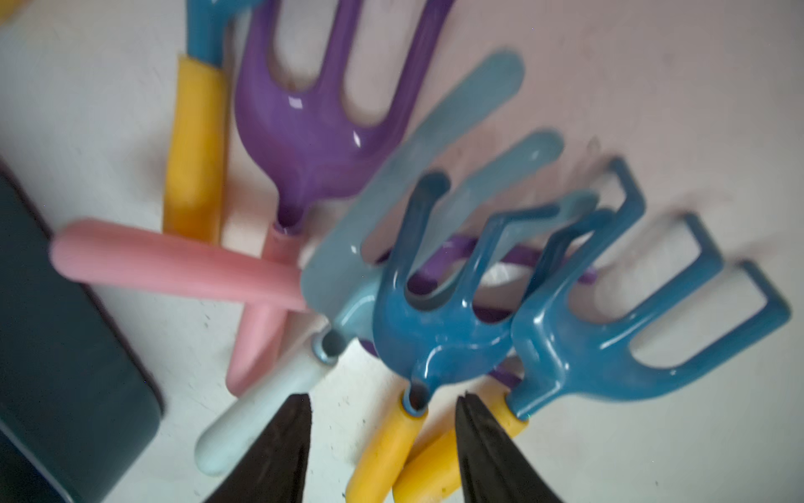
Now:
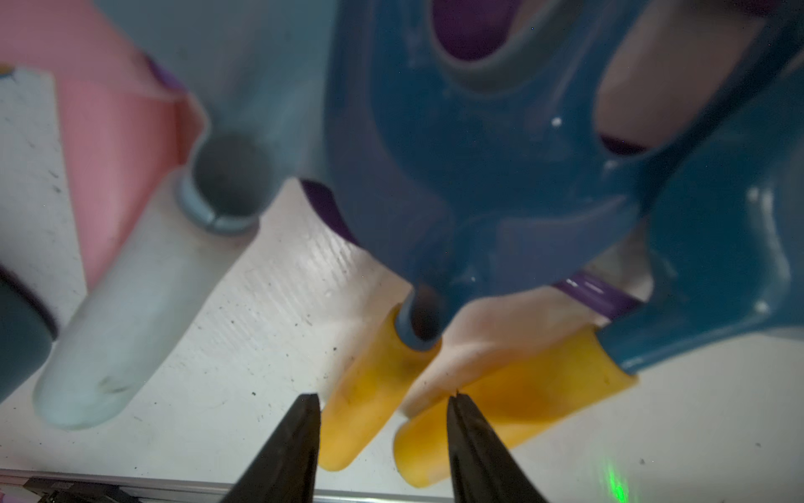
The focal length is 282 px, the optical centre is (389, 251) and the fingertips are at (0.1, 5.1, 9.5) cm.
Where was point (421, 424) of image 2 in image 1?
[413, 468]
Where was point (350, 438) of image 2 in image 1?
[376, 483]
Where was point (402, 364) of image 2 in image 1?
[407, 425]
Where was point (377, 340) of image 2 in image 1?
[391, 412]
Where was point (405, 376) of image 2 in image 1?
[409, 433]
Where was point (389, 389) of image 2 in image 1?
[400, 442]
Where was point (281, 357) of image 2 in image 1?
[326, 429]
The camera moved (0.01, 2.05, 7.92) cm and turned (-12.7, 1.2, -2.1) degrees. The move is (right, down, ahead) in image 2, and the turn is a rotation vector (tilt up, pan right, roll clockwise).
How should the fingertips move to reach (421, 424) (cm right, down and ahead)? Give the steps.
Match in image 1: (413, 468)
Lens distortion: small, but non-square pixels can throw off triangulation
Depth ~ 12.0 cm
Right of the camera ~ 1.3 cm
Down from the camera ~ 6.9 cm
From the fingertips = (right, down, depth) - fingertips = (1.3, 6.9, 12.0) - (0.1, 5.1, 9.5) = (1.2, 1.8, 2.5) cm
Between the fingers? no
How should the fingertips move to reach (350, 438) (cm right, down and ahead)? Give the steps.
Match in image 1: (376, 483)
Lens distortion: small, but non-square pixels can throw off triangulation
Depth ~ 10.8 cm
Right of the camera ~ -1.5 cm
Down from the camera ~ 6.7 cm
From the fingertips = (right, down, depth) - fingertips = (-1.5, 6.7, 10.8) - (0.1, 5.1, 9.5) = (-1.6, 1.6, 1.3) cm
Between the fingers? no
